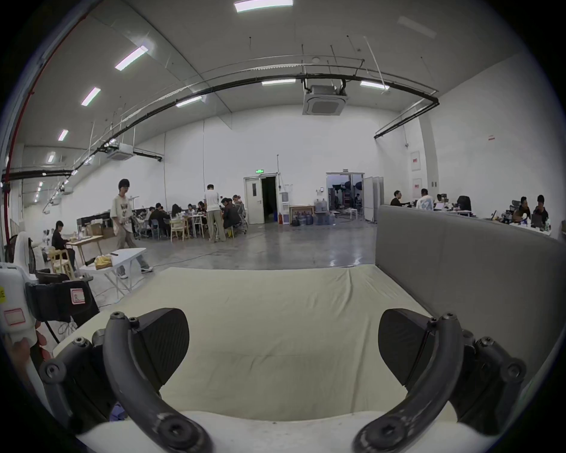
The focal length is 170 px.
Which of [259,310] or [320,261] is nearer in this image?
[259,310]

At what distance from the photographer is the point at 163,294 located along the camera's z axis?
96.0cm

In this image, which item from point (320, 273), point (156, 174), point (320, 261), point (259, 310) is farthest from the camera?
point (156, 174)

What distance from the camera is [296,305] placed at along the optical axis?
885 mm

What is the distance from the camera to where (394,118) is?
591.5cm

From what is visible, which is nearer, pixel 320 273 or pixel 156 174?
pixel 320 273

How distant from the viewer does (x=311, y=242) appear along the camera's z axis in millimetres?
4147

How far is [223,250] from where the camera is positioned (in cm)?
371.9

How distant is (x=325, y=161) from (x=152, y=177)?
8784mm

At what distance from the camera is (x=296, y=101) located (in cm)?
594.2

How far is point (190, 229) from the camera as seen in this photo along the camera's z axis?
561.5cm

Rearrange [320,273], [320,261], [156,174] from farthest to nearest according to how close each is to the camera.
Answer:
[156,174]
[320,261]
[320,273]

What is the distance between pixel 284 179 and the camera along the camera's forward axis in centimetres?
687.8

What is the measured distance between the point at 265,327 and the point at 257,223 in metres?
6.709

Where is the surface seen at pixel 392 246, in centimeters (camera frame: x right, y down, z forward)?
(75.7, 13.7, 101.5)

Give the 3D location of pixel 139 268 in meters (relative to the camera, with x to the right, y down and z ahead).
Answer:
(-2.862, 0.826, 2.547)

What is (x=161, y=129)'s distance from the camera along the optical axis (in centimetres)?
633.1

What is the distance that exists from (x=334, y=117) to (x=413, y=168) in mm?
4185

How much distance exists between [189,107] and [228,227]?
5482mm

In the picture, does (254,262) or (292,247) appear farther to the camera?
(292,247)

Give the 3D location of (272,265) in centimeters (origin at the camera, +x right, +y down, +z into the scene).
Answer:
(-17.3, 66.5, 284.1)

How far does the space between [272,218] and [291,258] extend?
4.785m

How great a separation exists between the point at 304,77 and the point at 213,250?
434.1cm
